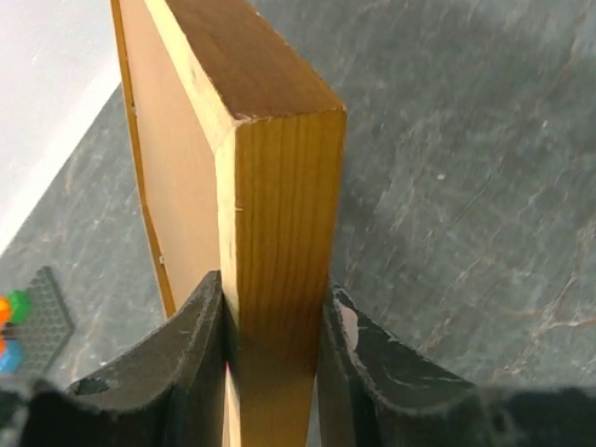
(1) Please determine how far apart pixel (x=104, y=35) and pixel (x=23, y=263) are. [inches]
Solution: I'd say 14.0in.
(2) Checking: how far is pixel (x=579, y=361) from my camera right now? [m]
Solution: Close to 0.321m.
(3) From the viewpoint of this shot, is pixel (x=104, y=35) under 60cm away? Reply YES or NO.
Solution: NO.
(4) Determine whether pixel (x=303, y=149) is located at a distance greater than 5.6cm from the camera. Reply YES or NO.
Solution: YES.
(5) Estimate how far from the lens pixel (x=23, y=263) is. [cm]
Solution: Roughly 76.8cm from the viewpoint.
